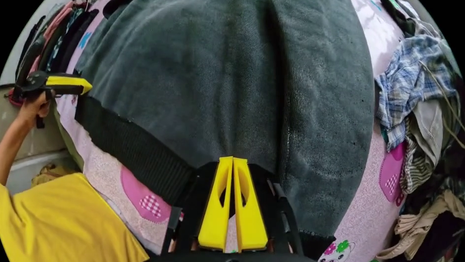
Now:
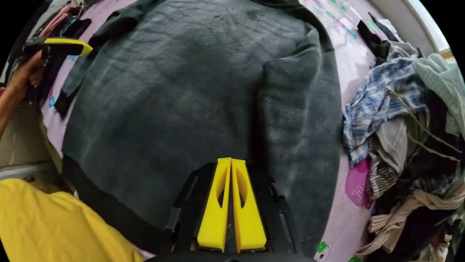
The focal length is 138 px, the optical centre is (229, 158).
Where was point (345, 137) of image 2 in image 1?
[382, 112]
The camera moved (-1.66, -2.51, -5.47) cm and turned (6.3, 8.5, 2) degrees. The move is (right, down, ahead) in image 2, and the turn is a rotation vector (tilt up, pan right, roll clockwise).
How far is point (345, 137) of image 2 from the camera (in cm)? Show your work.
Match in image 1: (382, 112)
Lens distortion: too large to triangulate
Estimated depth ≈ 24.2 cm
